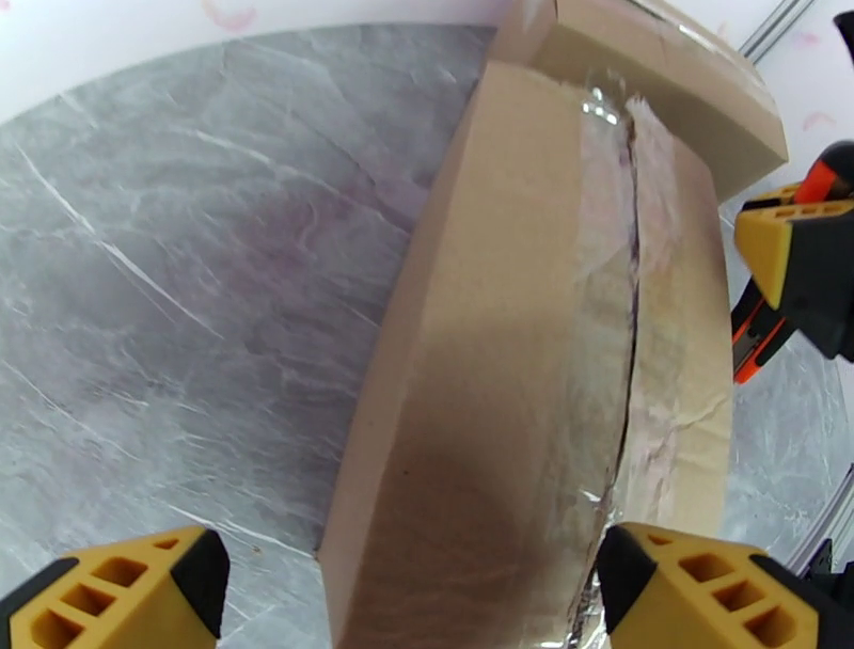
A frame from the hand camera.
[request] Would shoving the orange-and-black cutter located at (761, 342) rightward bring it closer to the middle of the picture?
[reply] no
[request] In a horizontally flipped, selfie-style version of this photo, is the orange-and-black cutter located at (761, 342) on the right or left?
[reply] left
